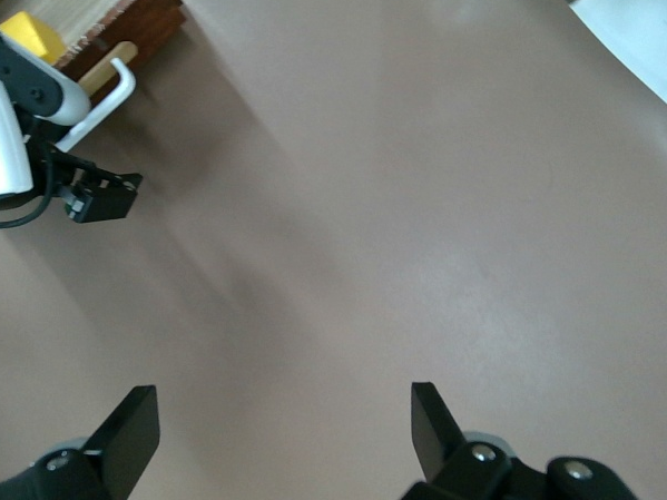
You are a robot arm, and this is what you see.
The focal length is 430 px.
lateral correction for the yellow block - Left 26.2 cm
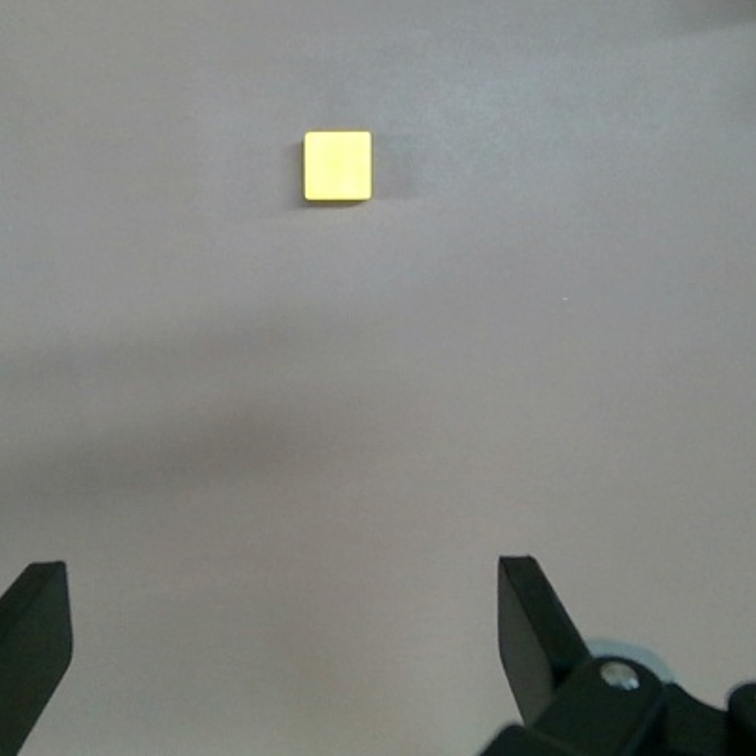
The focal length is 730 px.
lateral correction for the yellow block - Right 1.9 cm
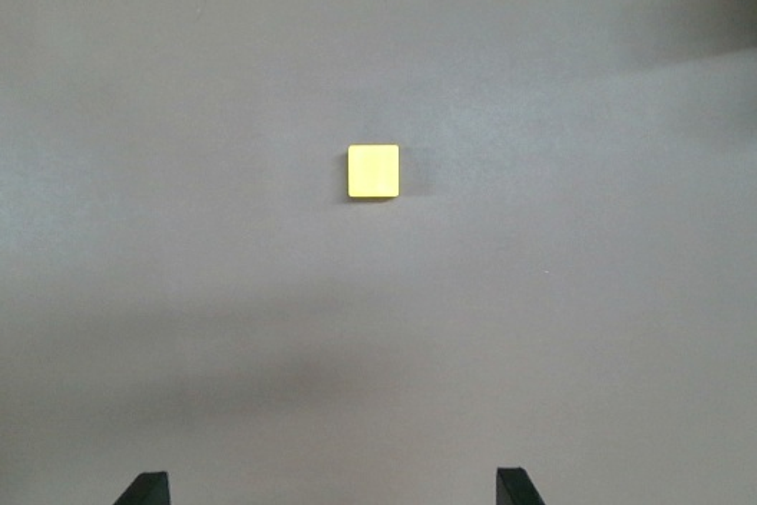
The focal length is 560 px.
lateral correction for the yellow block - Right 1.6 cm
